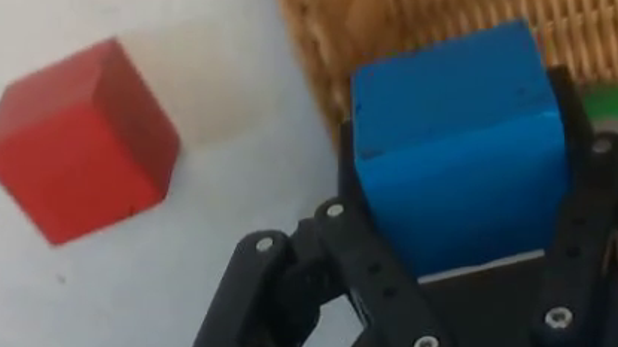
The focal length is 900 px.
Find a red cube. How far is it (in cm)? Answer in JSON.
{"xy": [79, 142], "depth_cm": 31.8}
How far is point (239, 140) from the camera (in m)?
0.38
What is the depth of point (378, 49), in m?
0.32
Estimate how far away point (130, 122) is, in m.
0.33
